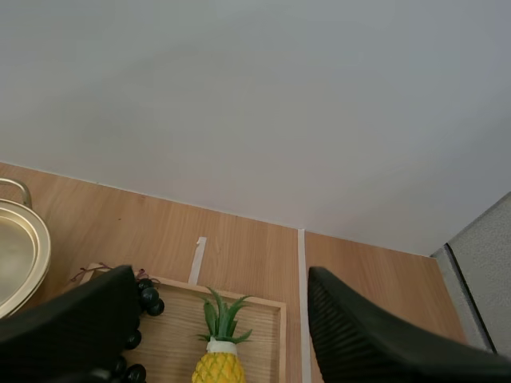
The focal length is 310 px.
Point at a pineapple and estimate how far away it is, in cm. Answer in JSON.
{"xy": [219, 366], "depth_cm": 31.2}
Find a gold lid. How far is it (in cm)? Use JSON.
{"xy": [25, 245], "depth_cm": 34.1}
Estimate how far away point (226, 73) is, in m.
0.36
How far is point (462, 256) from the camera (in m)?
0.53
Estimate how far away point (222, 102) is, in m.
0.39
